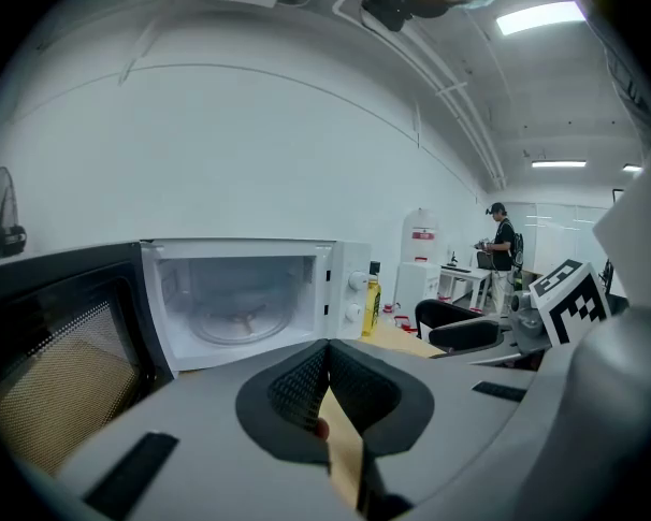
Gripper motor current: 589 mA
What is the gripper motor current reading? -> 589 mA
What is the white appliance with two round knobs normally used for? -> Heating food
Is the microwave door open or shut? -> The microwave door is open.
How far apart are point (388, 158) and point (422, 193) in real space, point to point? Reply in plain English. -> Best guess: 61.7 cm.
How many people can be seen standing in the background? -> There is one person standing in the background.
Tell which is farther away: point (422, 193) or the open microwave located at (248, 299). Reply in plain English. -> It would be point (422, 193).
